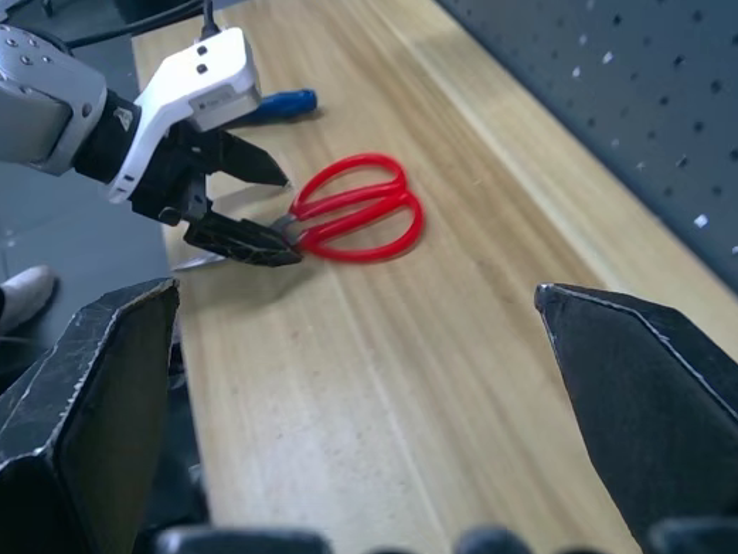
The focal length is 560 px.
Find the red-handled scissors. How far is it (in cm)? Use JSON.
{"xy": [391, 196], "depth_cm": 35.0}
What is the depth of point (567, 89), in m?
0.384
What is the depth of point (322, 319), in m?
0.306
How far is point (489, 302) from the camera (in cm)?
29.9
